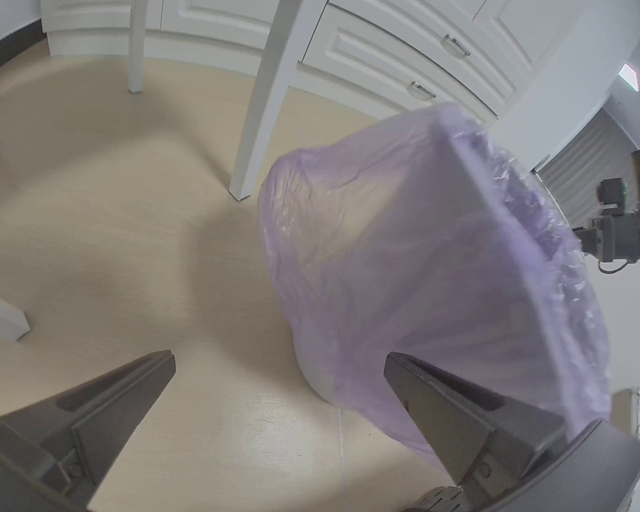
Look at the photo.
1. In three-dimensional space, how far apart are the point at (252, 135) and the point at (283, 57)?
94mm
2. Camera-to-point at (283, 57) range?
162mm
3. Which is closer to the camera if you compare the point at (238, 276) and the point at (370, 86)?
the point at (238, 276)
4. 520mm — is the point at (186, 252) closer than that to the camera?
yep
5. Would you say the point at (220, 407) or the point at (252, 135) is farther from the camera?
the point at (252, 135)
6. How far is the point at (412, 364) from me, looking through this camera?
87mm
7. How distant is the point at (370, 86) from the point at (220, 407)?
847mm
